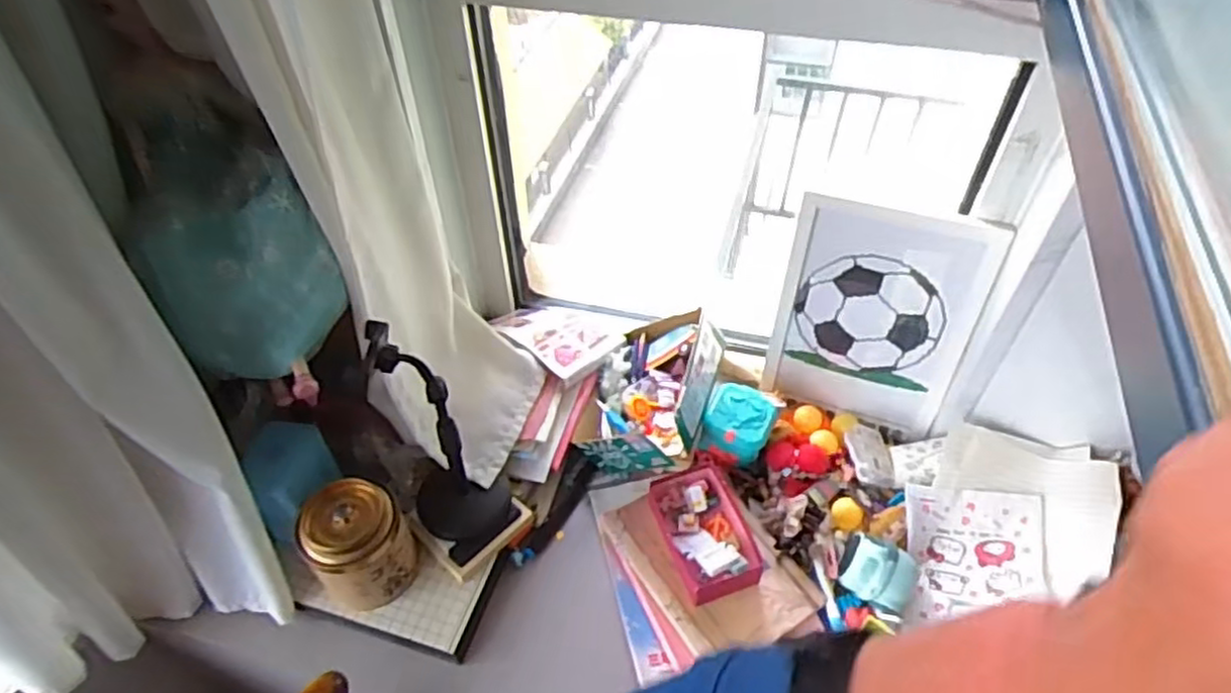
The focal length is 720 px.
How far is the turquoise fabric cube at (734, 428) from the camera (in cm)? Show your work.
Opposite edges: (764, 392), (736, 464)
Real size ≈ 10.0 cm
Size in pixels = sqrt((764 - 736)^2 + (464 - 392)^2) = 77 px
Depth = focal length * real size / size in pixels = 720 * 10.0 / 77 = 93.5 cm
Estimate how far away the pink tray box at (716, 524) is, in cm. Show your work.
Opposite edges: (681, 472), (731, 594)
Real size ≈ 15.6 cm
Size in pixels = sqrt((731 - 681)^2 + (594 - 472)^2) = 132 px
Depth = focal length * real size / size in pixels = 720 * 15.6 / 132 = 85.1 cm
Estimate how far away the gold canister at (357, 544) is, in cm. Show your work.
Opposite edges: (322, 487), (394, 601)
Real size ≈ 14.6 cm
Size in pixels = sqrt((394 - 322)^2 + (601 - 487)^2) = 135 px
Depth = focal length * real size / size in pixels = 720 * 14.6 / 135 = 77.9 cm
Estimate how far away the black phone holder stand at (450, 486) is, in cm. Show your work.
Opposite edges: (386, 323), (457, 543)
Real size ≈ 24.8 cm
Size in pixels = sqrt((457 - 386)^2 + (543 - 323)^2) = 231 px
Depth = focal length * real size / size in pixels = 720 * 24.8 / 231 = 77.3 cm
